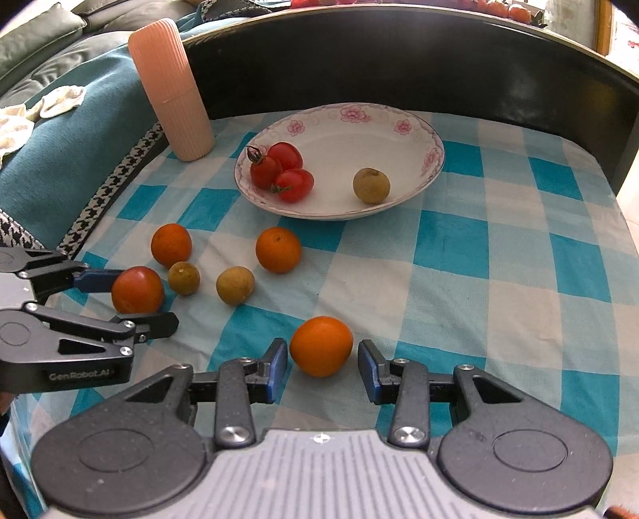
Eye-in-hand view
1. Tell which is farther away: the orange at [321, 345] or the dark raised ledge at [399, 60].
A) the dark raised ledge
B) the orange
A) the dark raised ledge
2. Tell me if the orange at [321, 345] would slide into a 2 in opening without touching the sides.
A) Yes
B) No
A) Yes
